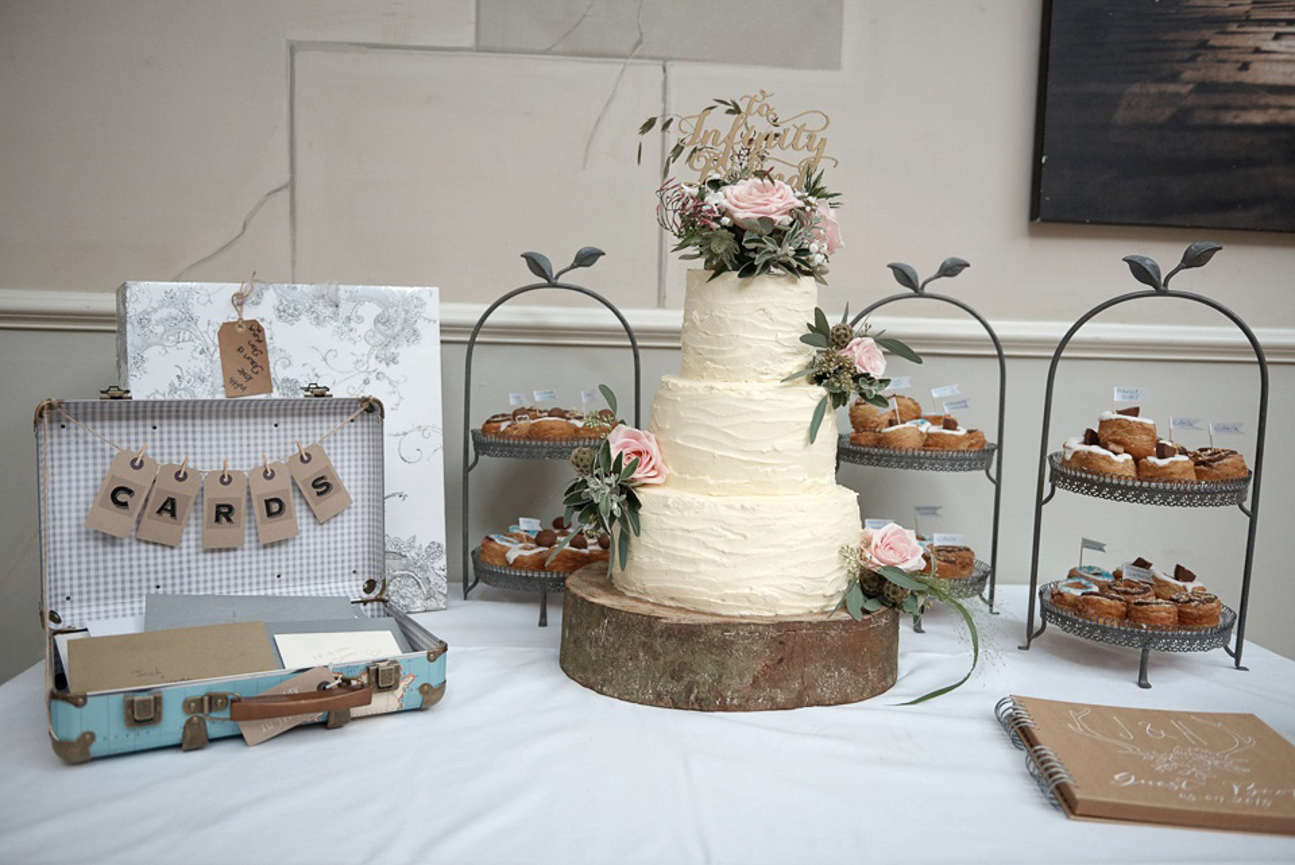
Comparing how far the greeting card envelope near (x=167, y=657) and the white floral patterned box near (x=328, y=358) are from the camera, the farther is the white floral patterned box.
The metal tiered dessert stand near (x=1154, y=493) is approximately 0.7 ft in width.
The camera is separated from the wooden slice cake stand near (x=721, y=653) by 3.8 ft.
The length of the greeting card envelope near (x=167, y=657) is about 0.6 ft.
The true length of the metal tiered dessert stand near (x=1154, y=493), not its pixel size, is 1.5 ft.
The grey card near (x=239, y=609) has a depth from the camera of 4.0 ft.
The camera sees the vintage suitcase near (x=185, y=567) at a depth of 4.1 ft.
